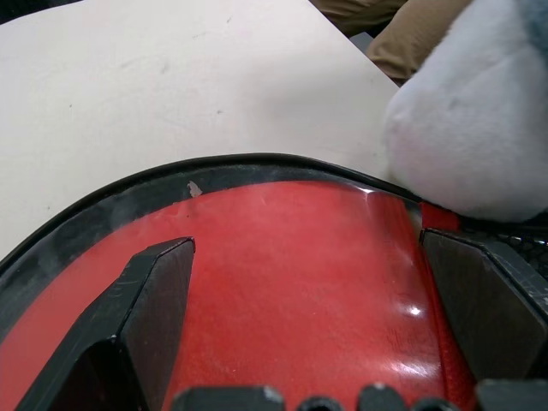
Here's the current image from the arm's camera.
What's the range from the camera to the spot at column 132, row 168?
16.5 centimetres
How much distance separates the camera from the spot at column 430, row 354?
8.7 centimetres
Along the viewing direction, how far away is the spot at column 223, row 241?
11.6 centimetres
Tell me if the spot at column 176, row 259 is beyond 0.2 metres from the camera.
No
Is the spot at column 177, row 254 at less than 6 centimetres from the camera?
No
